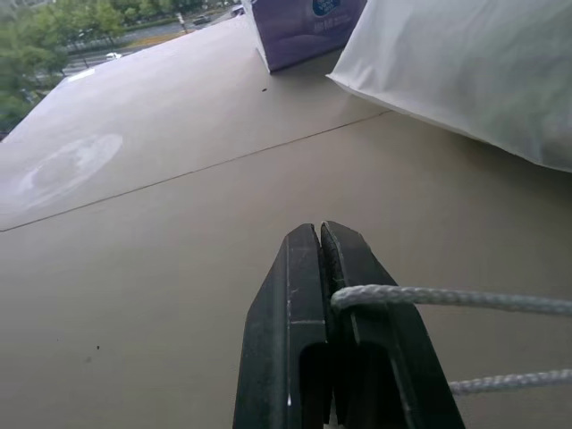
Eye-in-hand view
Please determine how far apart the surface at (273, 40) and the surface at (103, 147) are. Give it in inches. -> approx 7.6 in
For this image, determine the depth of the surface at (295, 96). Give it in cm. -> It's roughly 30.6 cm from the lens.
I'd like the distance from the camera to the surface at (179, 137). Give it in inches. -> The surface at (179, 137) sits about 12.2 in away.
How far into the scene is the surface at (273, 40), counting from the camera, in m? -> About 0.321 m.
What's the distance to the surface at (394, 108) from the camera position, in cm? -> Close to 21.7 cm.
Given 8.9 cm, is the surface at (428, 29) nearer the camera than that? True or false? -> False.
